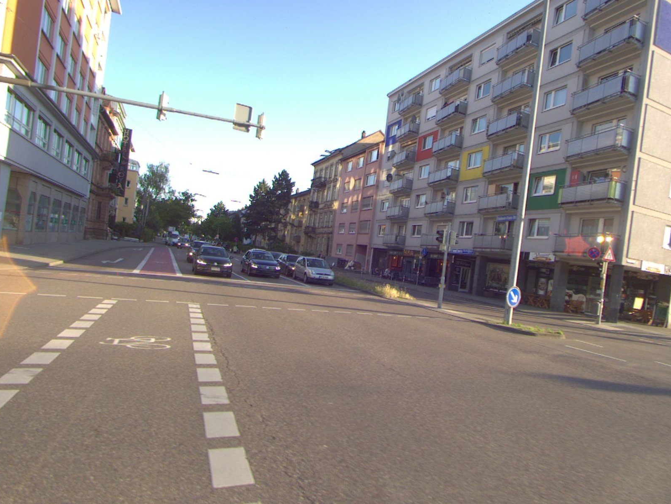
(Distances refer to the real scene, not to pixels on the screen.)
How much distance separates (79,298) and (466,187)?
100 ft

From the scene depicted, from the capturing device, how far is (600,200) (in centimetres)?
2202

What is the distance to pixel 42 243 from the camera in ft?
93.8

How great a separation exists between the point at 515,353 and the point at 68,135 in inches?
1320

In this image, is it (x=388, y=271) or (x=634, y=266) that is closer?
(x=634, y=266)

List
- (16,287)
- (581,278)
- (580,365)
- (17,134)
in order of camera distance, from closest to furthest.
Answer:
(580,365)
(16,287)
(17,134)
(581,278)

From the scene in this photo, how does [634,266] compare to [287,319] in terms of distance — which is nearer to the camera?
[287,319]

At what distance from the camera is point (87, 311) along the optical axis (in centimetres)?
800

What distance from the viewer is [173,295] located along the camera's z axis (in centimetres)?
1189

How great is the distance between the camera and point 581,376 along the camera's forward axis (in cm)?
688

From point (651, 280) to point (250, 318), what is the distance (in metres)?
28.8

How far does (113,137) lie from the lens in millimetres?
54836

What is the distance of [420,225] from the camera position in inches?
1582

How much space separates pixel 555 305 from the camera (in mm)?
25129

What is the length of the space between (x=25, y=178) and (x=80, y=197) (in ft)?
50.6

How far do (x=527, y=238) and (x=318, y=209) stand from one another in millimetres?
45350

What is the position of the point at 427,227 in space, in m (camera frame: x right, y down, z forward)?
(8.80, -2.24, 38.97)

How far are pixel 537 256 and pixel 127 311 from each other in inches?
994

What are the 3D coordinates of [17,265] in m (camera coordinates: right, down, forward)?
(-11.91, 0.51, 16.25)

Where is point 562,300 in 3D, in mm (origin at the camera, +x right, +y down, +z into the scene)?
(14308, 2963, 25247)

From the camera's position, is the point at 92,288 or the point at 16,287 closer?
the point at 16,287

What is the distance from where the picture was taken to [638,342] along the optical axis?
1475 cm

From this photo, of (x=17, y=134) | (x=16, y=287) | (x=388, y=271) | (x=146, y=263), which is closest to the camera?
(x=16, y=287)
